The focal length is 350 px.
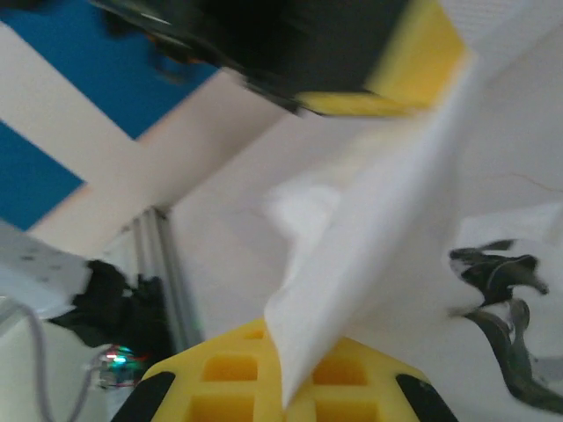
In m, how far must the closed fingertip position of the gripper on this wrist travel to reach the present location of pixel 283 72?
0.09

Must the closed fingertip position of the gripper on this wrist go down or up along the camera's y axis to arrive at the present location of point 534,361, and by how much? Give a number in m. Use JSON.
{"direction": "down", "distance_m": 0.081}

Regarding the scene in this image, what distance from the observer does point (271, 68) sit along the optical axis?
136 millimetres

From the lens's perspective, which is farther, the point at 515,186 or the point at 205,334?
the point at 205,334

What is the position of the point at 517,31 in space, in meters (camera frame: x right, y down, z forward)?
(0.278, -0.210, 0.400)

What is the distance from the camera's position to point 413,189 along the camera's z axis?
76 mm

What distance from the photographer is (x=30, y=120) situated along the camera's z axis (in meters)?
0.56

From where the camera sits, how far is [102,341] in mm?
427

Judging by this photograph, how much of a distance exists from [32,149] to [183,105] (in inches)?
10.50

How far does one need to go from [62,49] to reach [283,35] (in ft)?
1.81

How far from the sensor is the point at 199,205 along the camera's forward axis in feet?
2.11

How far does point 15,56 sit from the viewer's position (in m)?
0.51

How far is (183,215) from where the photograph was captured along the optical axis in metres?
0.65

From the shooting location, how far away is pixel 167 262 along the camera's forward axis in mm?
593

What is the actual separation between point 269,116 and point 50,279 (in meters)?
0.50

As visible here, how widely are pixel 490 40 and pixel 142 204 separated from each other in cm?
64.8

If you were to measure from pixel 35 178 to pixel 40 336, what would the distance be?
30.3cm

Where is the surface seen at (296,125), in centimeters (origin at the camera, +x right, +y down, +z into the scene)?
(3.0, -15.9, 64.0)

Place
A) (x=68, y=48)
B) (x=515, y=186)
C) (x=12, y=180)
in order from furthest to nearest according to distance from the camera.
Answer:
(x=12, y=180), (x=68, y=48), (x=515, y=186)

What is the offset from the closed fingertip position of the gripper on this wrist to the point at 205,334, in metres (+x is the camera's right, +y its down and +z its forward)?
(-0.099, 0.129, 0.359)

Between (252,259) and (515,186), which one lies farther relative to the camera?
(252,259)

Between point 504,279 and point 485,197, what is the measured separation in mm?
101

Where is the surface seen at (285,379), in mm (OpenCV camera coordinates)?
(1, 31, 63)

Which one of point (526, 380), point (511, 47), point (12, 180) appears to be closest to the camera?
point (526, 380)

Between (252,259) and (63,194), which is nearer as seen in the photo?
(252,259)

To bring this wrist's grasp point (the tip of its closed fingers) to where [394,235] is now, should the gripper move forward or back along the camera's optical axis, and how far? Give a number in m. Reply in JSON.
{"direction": "back", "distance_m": 0.018}

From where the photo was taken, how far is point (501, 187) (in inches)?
14.38
